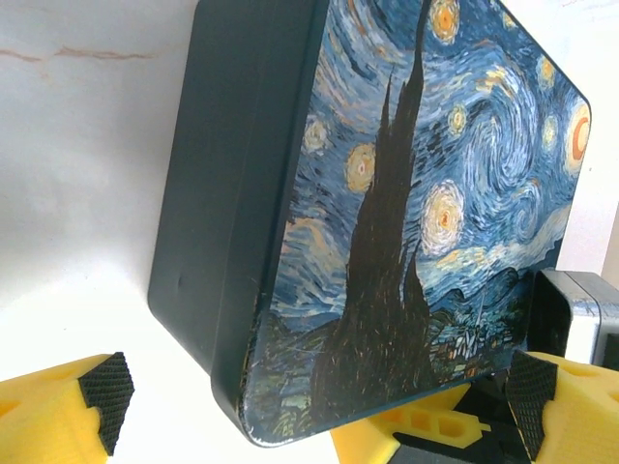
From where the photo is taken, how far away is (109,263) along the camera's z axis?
0.423 ft

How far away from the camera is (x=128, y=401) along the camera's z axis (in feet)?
0.310

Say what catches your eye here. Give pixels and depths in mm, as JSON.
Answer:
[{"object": "grey housing", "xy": [580, 324], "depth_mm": 133}]

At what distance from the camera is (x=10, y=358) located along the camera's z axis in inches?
4.56

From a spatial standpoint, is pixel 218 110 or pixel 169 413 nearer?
pixel 218 110

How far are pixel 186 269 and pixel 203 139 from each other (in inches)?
1.56

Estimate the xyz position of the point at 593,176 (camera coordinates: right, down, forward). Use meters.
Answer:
(0.333, -0.065, 0.443)

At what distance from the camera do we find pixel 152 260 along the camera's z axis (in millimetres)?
138

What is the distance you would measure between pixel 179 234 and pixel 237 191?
0.037 meters

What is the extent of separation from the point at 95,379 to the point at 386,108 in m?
0.092

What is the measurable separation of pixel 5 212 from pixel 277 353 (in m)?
0.089

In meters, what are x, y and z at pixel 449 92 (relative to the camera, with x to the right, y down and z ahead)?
(0.041, -0.041, 0.110)

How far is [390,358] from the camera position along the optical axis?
0.116 meters

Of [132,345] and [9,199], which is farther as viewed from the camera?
[132,345]

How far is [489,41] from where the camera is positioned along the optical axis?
11.8 cm

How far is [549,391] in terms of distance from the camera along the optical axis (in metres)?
0.078

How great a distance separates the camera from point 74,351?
0.417 feet

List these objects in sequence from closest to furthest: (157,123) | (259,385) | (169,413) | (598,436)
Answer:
(598,436) → (259,385) → (157,123) → (169,413)
